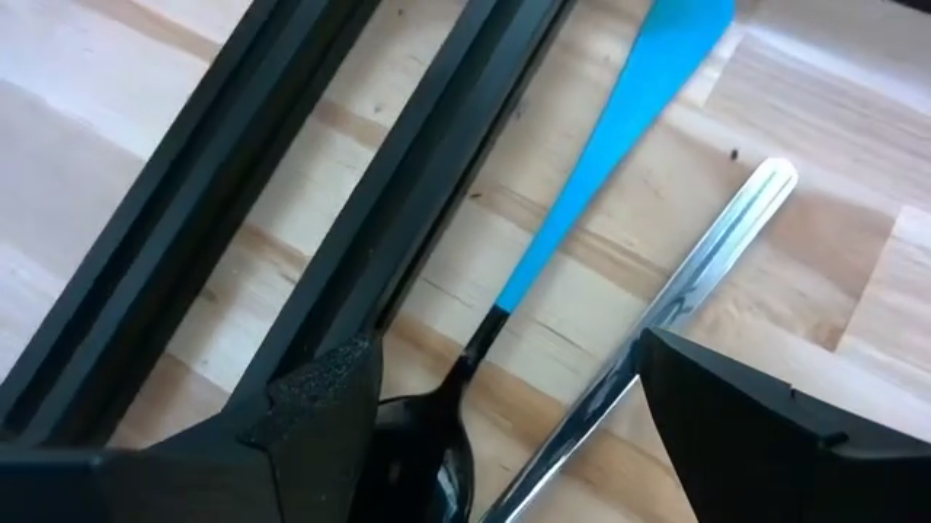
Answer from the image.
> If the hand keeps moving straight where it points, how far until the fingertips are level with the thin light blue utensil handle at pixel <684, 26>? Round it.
5cm
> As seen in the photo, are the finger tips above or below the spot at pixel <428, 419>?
above
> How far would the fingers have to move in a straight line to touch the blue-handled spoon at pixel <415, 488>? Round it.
4cm
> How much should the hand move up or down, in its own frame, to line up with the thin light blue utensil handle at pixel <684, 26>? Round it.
7cm up
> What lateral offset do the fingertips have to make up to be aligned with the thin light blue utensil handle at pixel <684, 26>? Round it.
5cm to the right
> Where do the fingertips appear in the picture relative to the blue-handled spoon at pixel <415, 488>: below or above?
above
